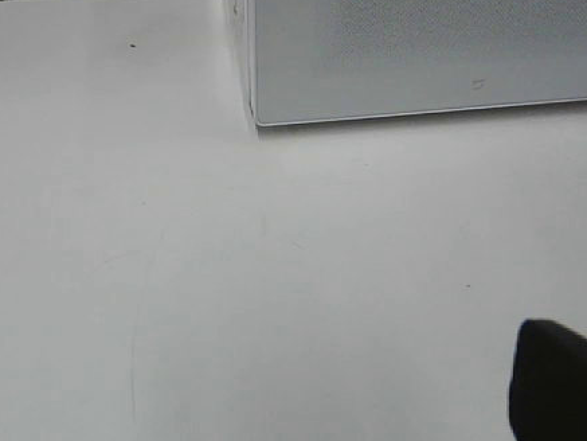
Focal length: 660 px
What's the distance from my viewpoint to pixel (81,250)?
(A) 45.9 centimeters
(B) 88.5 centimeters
A
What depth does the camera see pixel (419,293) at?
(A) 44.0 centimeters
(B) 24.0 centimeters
A
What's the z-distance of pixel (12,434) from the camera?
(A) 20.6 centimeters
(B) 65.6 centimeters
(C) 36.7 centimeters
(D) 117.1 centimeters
C
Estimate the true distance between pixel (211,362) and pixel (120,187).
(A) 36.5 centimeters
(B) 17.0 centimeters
B
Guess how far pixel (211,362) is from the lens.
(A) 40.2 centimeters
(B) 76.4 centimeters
A
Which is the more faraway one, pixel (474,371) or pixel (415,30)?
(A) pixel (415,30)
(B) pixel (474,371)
A
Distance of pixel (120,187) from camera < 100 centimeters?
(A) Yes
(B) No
A
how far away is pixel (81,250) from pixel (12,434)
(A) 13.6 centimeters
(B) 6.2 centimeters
A
